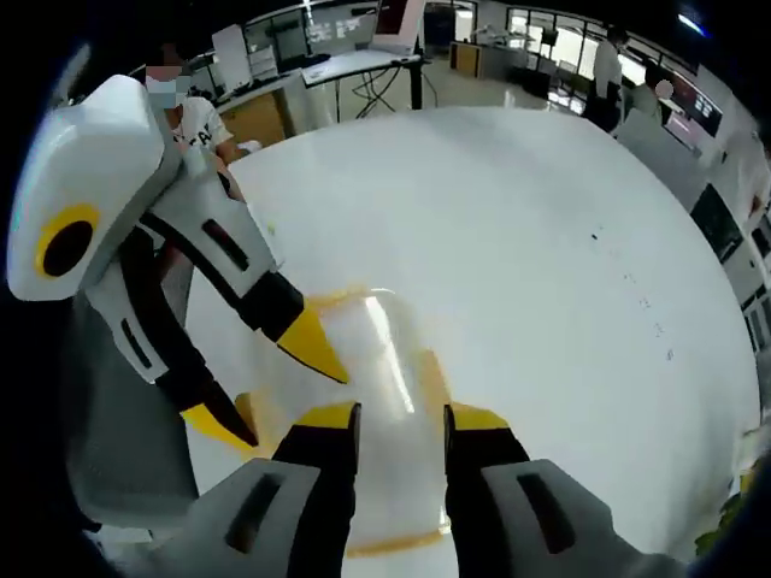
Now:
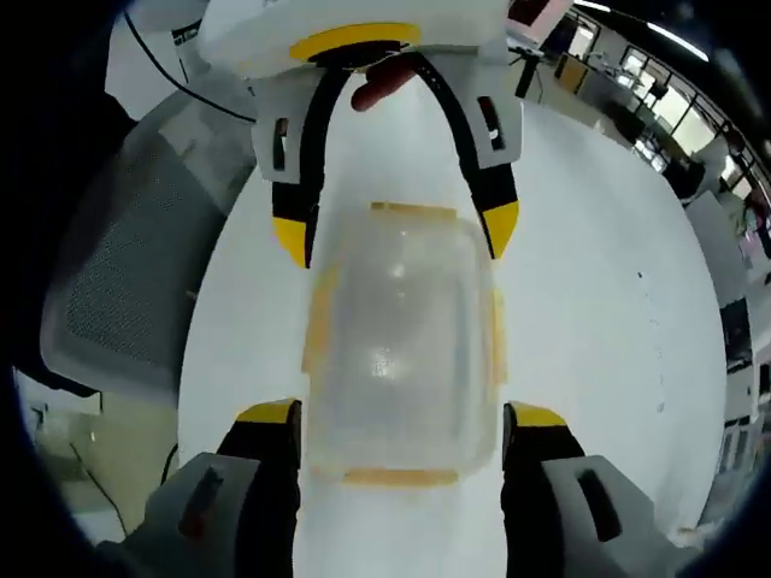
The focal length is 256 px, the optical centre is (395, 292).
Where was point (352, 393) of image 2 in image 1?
hidden
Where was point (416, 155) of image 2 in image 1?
[322, 227]
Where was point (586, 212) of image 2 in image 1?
[513, 203]
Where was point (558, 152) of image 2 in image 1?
[466, 151]
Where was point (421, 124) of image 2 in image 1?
[321, 188]
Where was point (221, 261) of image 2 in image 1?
hidden
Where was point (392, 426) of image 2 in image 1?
[382, 499]
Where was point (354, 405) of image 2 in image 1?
hidden
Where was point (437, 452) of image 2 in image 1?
[433, 507]
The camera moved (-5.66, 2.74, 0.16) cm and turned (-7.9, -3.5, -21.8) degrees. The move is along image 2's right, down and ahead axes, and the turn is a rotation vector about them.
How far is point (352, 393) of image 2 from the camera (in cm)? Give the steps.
Match in image 1: hidden, so can't triangulate
Estimated depth ≈ 19.2 cm
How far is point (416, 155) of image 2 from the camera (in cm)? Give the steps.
Match in image 1: (322, 227)
Lens distortion: too large to triangulate
Estimated depth ≈ 30.3 cm
